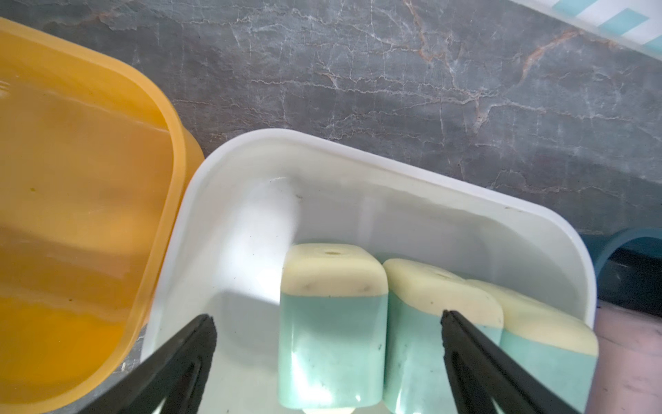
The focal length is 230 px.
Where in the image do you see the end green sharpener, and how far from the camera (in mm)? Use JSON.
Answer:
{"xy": [332, 336], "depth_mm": 110}

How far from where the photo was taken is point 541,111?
0.223 meters

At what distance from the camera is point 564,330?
12.3 centimetres

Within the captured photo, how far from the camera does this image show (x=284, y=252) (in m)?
0.184

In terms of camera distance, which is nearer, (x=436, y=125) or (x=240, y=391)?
(x=240, y=391)

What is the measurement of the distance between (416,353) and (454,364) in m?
0.030

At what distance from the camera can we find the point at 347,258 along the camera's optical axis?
11.5 cm

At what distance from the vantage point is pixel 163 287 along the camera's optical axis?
0.121 meters

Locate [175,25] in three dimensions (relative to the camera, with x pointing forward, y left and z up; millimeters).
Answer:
(182, 119, 128)

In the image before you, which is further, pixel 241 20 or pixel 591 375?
pixel 241 20

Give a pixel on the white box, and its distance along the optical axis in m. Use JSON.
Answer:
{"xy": [322, 143], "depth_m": 0.130}

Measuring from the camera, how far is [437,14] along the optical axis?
21.3cm

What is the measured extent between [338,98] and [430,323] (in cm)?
16.6

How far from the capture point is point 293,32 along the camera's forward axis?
0.194 meters

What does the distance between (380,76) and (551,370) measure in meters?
0.215

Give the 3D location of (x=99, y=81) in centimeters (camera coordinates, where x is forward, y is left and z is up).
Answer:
(13.3, 13.1, 6.4)

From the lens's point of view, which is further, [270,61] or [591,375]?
[270,61]

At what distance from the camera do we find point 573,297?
14.3 centimetres

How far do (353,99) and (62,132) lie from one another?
218 millimetres
